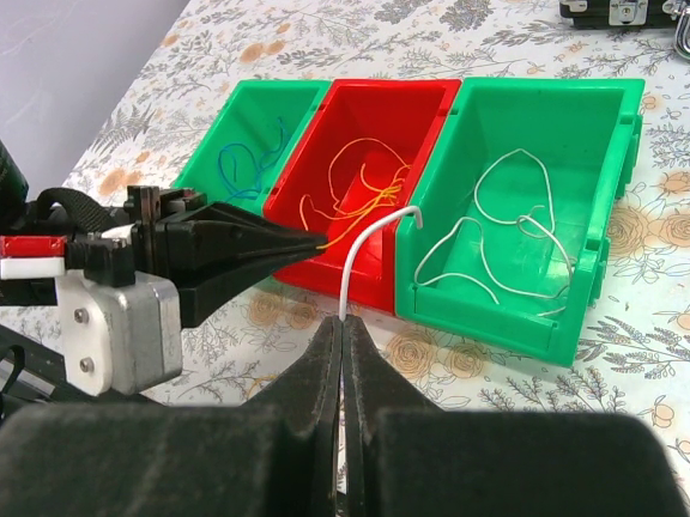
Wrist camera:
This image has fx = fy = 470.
1. What depth would a depth sensor at the camera report for pixel (600, 328)?
About 12.0 in
2. Work out how far pixel (512, 211) is from the camera's viewpoint.
About 14.6 in
3. Say which is more distant from the camera: pixel (472, 22) or pixel (627, 7).
Pixel (472, 22)
4. How far back from the lens is pixel (102, 34)?
About 31.5 in
5. how far away is pixel (434, 54) from the camera in this shot
About 19.7 in
